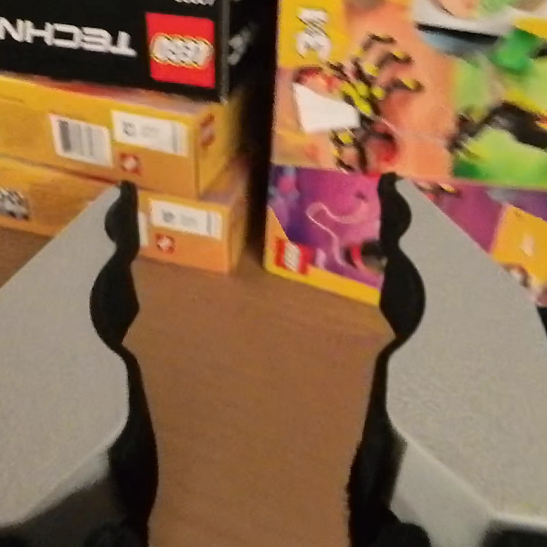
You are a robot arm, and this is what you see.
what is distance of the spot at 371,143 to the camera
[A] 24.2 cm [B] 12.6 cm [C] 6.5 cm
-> A
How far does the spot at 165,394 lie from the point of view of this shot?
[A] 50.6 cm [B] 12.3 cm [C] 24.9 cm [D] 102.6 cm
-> C
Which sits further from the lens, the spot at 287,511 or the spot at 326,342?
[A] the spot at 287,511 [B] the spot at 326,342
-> B
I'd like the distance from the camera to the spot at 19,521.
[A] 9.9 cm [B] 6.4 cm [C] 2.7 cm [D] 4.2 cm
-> B
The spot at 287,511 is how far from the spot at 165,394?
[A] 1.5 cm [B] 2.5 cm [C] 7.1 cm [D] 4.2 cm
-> C
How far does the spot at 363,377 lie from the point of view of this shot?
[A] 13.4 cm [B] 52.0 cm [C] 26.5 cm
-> C
